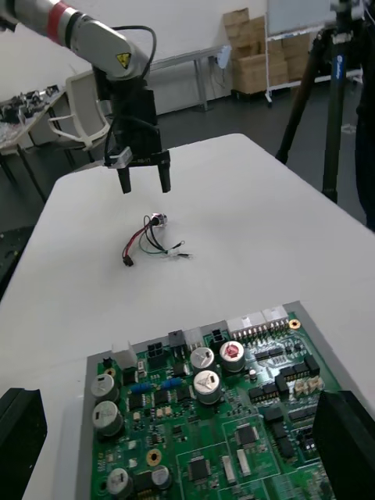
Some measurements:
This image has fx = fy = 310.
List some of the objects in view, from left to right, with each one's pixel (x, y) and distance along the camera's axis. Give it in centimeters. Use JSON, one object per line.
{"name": "white office chair", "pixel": [91, 124], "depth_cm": 287.7}
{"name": "green circuit board", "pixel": [171, 444], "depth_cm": 19.6}
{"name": "cardboard box", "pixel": [231, 18], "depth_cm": 407.1}
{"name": "cardboard box", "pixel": [234, 30], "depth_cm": 415.9}
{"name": "cardboard box", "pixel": [241, 41], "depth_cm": 424.4}
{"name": "cardboard box", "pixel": [244, 64], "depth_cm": 424.1}
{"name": "cardboard box", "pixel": [253, 80], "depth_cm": 437.1}
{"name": "cardboard box", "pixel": [253, 49], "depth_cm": 433.0}
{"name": "cardboard box", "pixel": [257, 23], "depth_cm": 414.4}
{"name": "cardboard box", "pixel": [273, 46], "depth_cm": 413.7}
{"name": "cardboard box", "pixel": [280, 69], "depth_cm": 430.7}
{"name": "cardboard box", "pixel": [280, 80], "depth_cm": 439.0}
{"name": "whiteboard", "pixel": [283, 16], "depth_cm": 379.4}
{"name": "cardboard box", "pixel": [296, 66], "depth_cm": 436.0}
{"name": "black tripod", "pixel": [340, 38], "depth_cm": 84.2}

